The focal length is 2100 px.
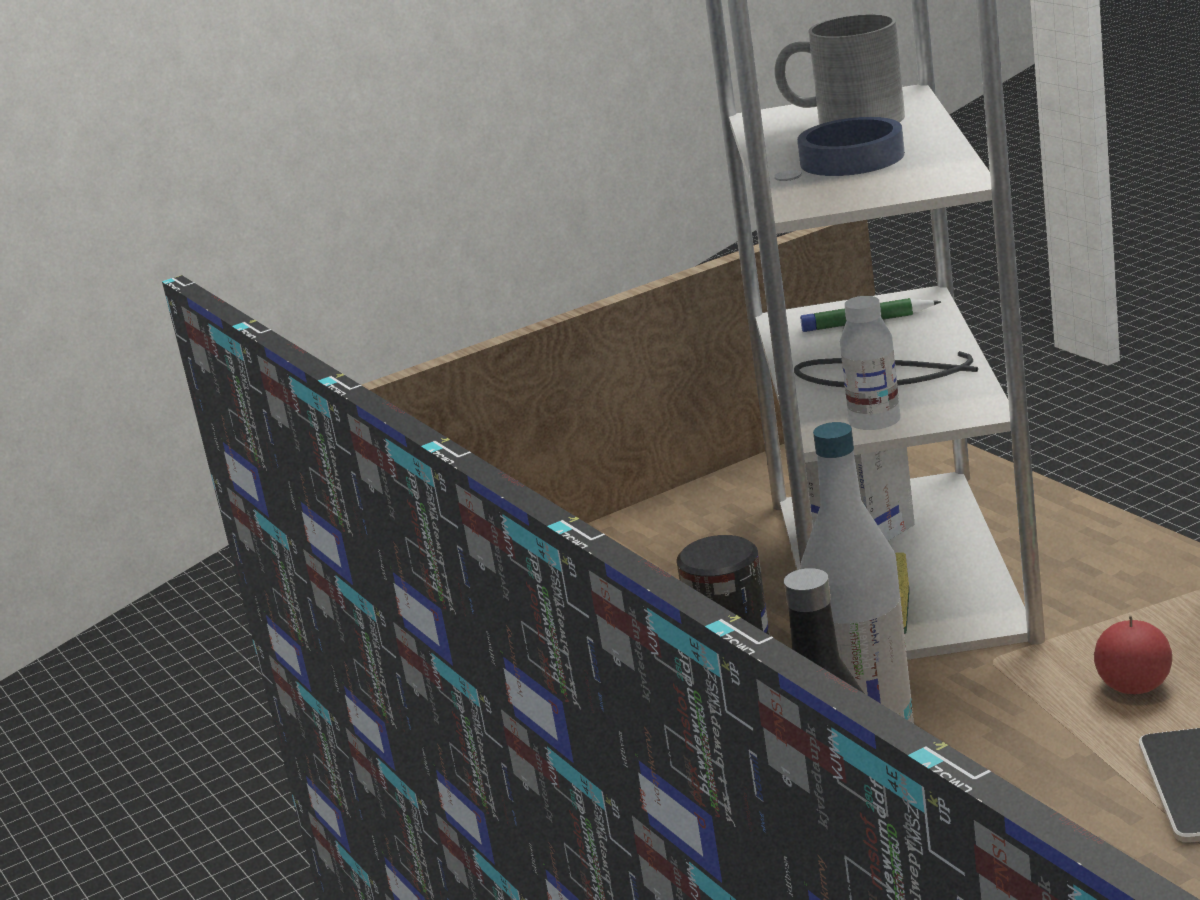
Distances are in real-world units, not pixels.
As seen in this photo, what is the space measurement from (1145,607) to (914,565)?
0.748ft

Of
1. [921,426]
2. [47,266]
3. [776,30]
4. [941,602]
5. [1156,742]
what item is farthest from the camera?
[776,30]

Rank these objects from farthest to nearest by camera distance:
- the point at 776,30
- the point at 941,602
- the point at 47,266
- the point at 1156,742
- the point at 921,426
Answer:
the point at 776,30 > the point at 47,266 > the point at 941,602 > the point at 921,426 > the point at 1156,742

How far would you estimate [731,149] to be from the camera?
2.038m

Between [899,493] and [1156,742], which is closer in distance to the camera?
[1156,742]

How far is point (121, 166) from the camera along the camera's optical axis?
377.8cm

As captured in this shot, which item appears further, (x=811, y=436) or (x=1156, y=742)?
(x=811, y=436)

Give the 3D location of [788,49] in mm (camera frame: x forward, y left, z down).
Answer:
(1927, -173, -367)

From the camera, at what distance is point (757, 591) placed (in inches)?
74.30

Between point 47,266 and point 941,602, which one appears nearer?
point 941,602

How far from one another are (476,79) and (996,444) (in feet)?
4.476

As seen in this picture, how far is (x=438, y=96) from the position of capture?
438.3 centimetres

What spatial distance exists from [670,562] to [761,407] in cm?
18.5

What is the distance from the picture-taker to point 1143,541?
6.616 feet

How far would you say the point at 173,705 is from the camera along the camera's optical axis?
355.8cm

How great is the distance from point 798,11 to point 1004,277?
375.3 cm

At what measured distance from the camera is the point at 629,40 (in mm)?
4843

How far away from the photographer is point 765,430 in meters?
2.162

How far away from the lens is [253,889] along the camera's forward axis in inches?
119.17

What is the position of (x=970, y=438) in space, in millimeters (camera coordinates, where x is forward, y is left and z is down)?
(4031, -711, -22)

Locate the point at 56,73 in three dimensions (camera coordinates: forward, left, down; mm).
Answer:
(3641, 942, -653)

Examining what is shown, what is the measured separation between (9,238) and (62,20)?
38.9 cm

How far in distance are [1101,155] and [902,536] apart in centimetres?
219.2
